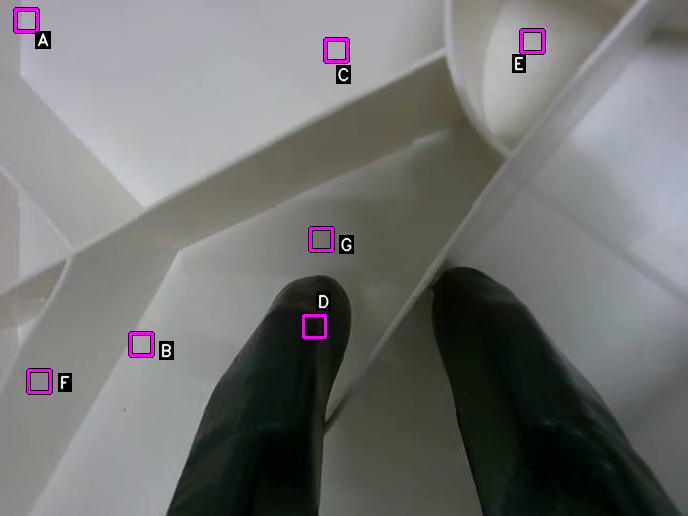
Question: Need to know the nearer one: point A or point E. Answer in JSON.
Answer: {"estimate": "point E"}

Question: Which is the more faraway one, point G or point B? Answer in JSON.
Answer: {"estimate": "point B"}

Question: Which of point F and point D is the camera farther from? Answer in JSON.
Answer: {"estimate": "point F"}

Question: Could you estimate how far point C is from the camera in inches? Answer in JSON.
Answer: {"estimate_in": 4.1}

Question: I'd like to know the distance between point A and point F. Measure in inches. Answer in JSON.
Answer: {"estimate_in": 5.0}

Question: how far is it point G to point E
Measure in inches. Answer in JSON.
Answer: {"estimate_in": 2.5}

